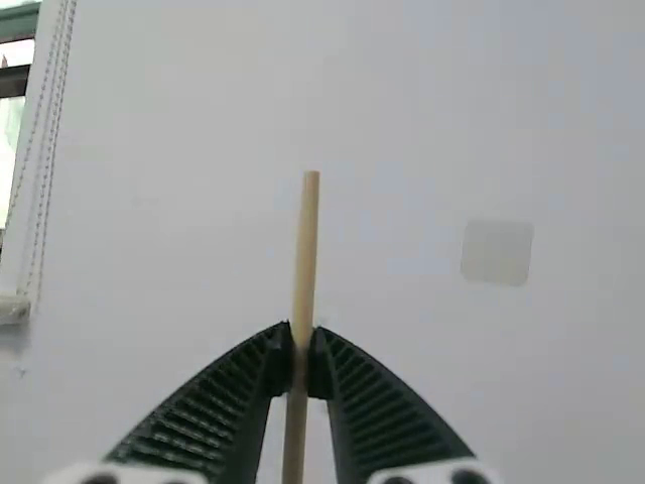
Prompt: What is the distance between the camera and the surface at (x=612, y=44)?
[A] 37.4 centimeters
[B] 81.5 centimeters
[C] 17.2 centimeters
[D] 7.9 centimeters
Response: [A]

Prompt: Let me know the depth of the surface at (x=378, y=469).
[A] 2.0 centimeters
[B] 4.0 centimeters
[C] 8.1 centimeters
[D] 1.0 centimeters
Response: [C]

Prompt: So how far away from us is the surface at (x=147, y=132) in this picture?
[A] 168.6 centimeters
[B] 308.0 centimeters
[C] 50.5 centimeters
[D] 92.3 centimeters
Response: [C]

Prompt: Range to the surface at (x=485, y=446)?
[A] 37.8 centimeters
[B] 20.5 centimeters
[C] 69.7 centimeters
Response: [A]

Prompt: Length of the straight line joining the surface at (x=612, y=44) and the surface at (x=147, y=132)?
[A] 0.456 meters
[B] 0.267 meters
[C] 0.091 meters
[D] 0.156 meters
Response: [A]

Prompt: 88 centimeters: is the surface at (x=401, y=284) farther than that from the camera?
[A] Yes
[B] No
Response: [B]

